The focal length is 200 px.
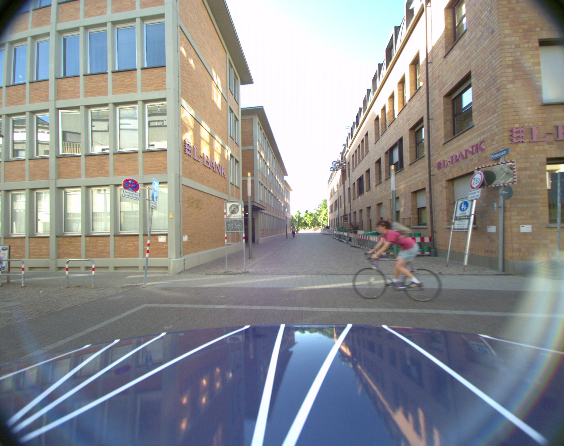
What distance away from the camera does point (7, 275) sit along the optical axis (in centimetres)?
648

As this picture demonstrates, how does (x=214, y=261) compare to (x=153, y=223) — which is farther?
(x=214, y=261)

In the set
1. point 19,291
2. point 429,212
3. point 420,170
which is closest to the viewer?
point 19,291

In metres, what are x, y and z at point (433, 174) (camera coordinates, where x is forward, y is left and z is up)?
(9.65, -7.32, 2.45)

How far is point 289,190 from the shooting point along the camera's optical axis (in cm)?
5826

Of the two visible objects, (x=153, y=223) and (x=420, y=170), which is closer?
(x=153, y=223)

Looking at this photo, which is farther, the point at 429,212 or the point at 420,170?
the point at 420,170

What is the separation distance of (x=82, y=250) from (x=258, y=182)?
14.7 m

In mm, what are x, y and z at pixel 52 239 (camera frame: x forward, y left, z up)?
(7912, 9225, -559)

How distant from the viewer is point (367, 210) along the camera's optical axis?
67.7 ft

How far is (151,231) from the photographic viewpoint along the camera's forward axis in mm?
7670

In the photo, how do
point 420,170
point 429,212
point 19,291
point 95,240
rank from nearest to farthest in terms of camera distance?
1. point 19,291
2. point 95,240
3. point 429,212
4. point 420,170

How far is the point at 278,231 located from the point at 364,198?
17677 mm

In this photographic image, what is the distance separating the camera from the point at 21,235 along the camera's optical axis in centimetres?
830

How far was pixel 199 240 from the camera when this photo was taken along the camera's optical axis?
9.25 metres

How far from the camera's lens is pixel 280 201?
36.7m

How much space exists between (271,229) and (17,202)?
21.6 meters

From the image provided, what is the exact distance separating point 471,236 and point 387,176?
33.5ft

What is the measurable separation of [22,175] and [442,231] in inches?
721

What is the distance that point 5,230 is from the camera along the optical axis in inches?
328

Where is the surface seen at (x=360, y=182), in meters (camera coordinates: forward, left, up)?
(23.64, -9.24, 5.12)

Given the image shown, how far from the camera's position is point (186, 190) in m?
8.34

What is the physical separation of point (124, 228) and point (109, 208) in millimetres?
938
